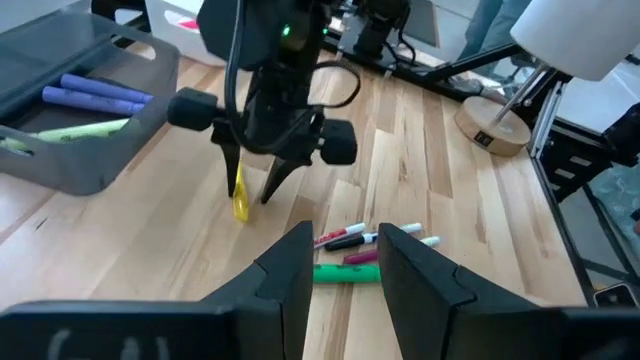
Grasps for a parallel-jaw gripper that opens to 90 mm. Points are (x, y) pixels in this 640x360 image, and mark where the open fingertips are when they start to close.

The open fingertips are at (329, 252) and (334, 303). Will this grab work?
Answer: Yes

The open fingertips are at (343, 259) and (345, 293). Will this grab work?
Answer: Yes

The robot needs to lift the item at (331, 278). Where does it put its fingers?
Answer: [[342, 260], [348, 293]]

